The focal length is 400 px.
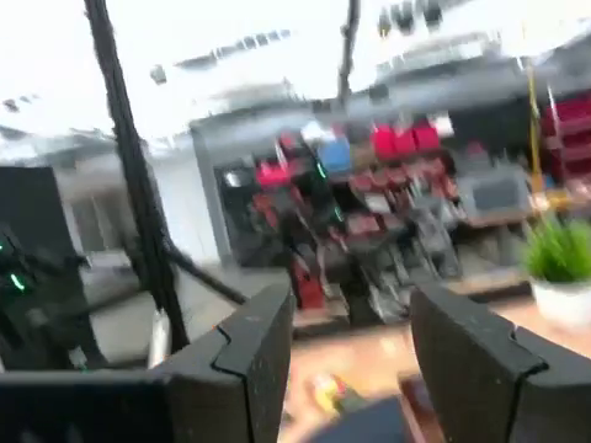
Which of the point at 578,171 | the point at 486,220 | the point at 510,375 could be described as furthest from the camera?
the point at 578,171

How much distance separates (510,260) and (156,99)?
3.46 meters

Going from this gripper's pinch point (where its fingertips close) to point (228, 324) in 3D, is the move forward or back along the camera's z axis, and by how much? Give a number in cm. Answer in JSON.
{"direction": "back", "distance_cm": 3.2}

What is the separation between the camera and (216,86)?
4.02m

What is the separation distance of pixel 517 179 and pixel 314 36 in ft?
8.39

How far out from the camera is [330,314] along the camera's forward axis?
79.3cm

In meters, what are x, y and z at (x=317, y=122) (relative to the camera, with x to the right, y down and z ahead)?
(0.226, -1.028, 4.140)

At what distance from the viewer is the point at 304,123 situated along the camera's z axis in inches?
163.36

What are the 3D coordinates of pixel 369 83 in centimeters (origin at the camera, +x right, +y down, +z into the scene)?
(76.3, -141.5, 405.0)

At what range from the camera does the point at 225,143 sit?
168.53 inches

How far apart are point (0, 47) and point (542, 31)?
16.278 ft

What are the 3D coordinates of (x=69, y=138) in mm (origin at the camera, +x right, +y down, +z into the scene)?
(-2284, -842, 4112)

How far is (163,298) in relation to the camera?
2.478 feet

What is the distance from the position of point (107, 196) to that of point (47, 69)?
1446 mm

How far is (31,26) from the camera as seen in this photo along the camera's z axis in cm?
324.4

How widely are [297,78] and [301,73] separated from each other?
0.06 m

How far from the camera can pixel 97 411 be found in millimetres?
36

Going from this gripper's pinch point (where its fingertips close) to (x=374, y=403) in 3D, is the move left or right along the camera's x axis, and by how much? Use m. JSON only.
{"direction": "right", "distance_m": 0.085}

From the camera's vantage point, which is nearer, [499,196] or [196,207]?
[499,196]

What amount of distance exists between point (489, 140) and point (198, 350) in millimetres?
4528

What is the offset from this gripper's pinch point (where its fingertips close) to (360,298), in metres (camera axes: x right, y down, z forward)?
(0.108, 0.127, 0.644)

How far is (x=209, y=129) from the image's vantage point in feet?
14.10

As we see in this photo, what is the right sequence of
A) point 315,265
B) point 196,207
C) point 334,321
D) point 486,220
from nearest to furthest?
point 315,265 → point 334,321 → point 486,220 → point 196,207

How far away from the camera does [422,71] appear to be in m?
4.11

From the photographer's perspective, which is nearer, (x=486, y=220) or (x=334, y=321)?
(x=334, y=321)

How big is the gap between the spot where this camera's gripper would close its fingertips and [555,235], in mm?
575

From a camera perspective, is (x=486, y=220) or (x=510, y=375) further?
(x=486, y=220)
